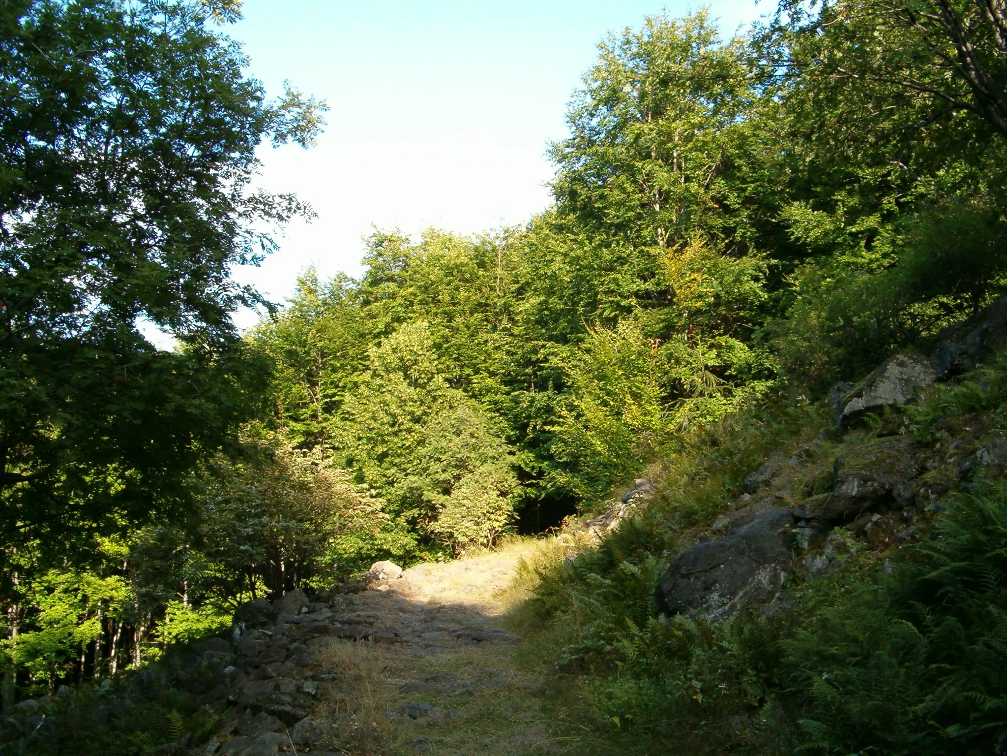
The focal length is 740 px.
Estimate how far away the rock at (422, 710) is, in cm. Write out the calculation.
Edges: (401, 707), (438, 710)
True span ≈ 34.9 cm
Span in pixels = √((438 - 401)² + (710 - 707)²) = 37 px
Distance from the camera = focal length · true span / span in pixels = 740 · 34.9 / 37 = 698.0 cm
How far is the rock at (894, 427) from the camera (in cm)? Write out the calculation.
Edges: (878, 427), (911, 421)
True span ≈ 35.9 cm
Span in pixels = √((911 - 878)² + (427 - 421)²) = 34 px
Distance from the camera = focal length · true span / span in pixels = 740 · 35.9 / 34 = 781.4 cm
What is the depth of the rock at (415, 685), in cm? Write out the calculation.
Edges: (398, 686), (428, 686)
True span ≈ 32.5 cm
Span in pixels = 428 - 398 = 30 px
Distance from the camera = focal length · true span / span in pixels = 740 · 32.5 / 30 = 801.7 cm
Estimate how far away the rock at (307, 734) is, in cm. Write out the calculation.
Edges: (295, 723), (314, 747)
True span ≈ 25.2 cm
Span in pixels = √((314 - 295)² + (747 - 723)²) = 31 px
Distance from the camera = focal length · true span / span in pixels = 740 · 25.2 / 31 = 601.5 cm
